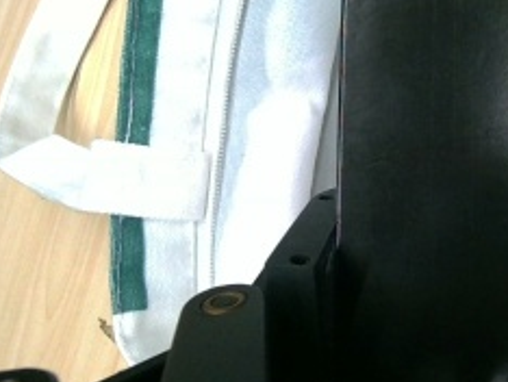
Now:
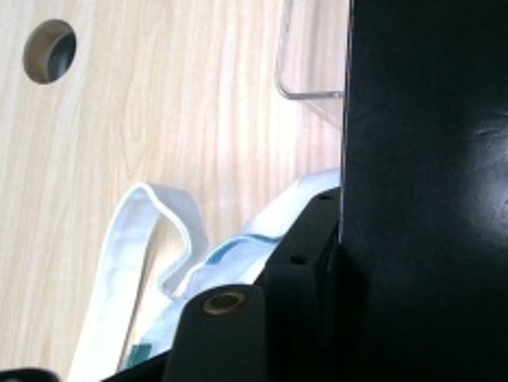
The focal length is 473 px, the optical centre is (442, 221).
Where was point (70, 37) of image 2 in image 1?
out of view
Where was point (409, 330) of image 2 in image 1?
moved
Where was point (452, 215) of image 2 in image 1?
moved
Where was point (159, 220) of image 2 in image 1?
out of view
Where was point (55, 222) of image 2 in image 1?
out of view
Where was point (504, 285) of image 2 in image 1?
moved
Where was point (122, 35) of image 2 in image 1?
out of view
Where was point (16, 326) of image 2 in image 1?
out of view
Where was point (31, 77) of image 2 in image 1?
out of view
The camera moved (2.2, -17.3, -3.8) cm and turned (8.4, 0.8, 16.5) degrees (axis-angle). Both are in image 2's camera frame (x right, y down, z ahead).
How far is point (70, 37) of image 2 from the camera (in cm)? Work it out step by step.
Match in image 1: out of view, so can't triangulate
Depth by eye ~ 34.7 cm
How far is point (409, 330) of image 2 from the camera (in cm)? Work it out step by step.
Match in image 1: it moved, so can't triangulate
Depth by eye ~ 8.2 cm
